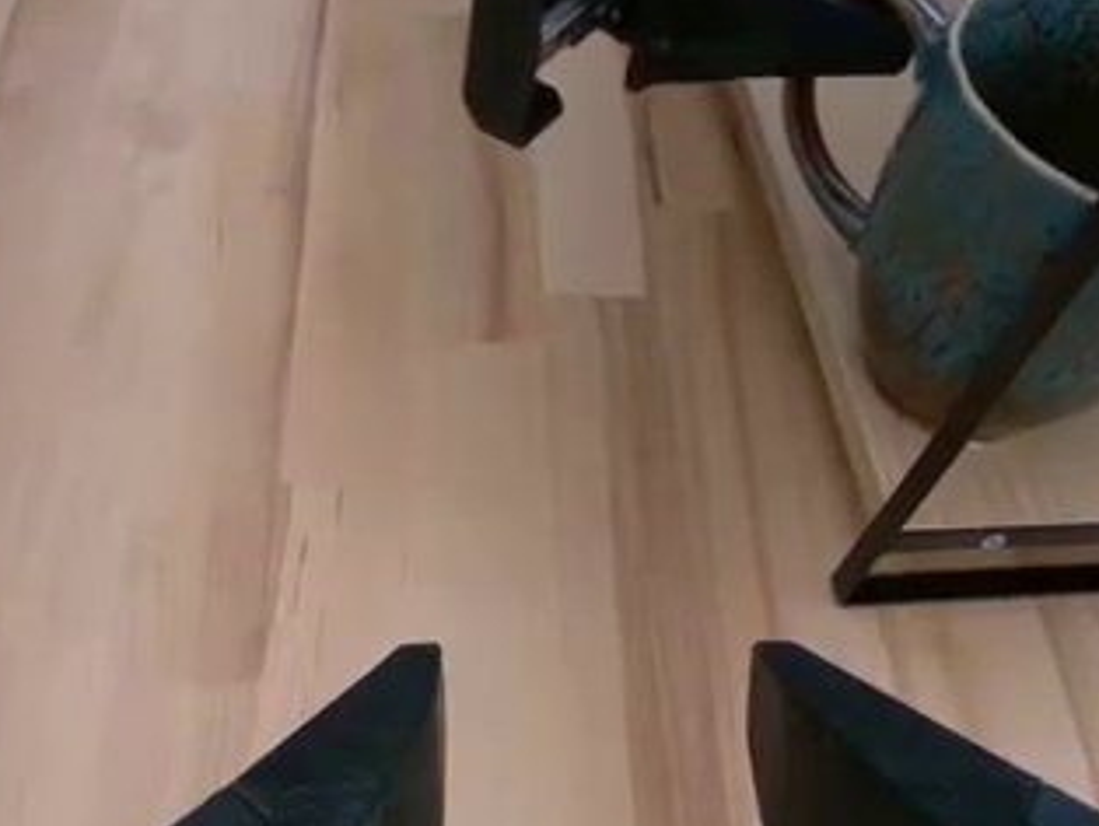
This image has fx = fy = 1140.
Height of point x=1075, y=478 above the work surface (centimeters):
4.5
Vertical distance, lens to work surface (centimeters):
32.2
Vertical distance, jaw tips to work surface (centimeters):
22.2
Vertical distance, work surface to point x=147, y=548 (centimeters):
0.0
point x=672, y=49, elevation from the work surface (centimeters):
12.1
